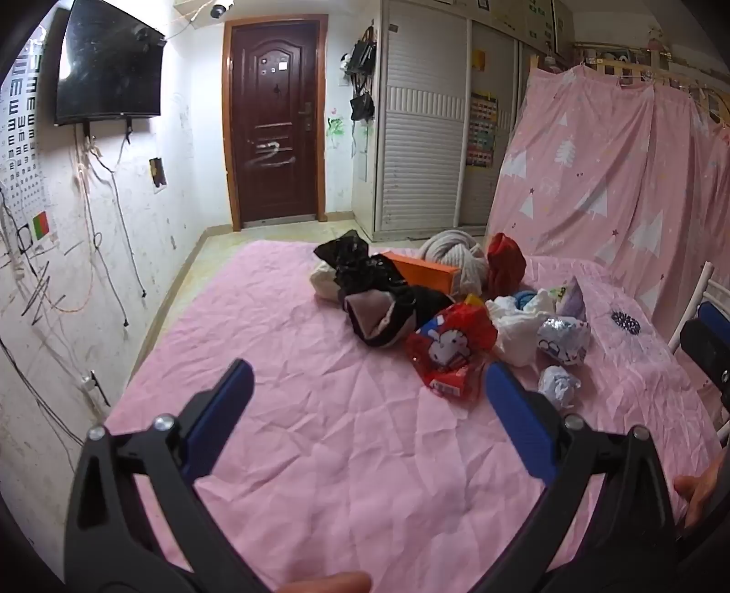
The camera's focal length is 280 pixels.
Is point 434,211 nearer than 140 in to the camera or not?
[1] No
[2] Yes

2

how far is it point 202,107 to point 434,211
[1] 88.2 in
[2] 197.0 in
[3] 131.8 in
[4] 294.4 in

1

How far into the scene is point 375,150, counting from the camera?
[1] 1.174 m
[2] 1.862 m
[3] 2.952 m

2

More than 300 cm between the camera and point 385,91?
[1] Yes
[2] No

2

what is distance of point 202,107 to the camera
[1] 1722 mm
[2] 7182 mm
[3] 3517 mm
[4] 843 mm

1

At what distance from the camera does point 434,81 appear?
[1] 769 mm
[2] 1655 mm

2

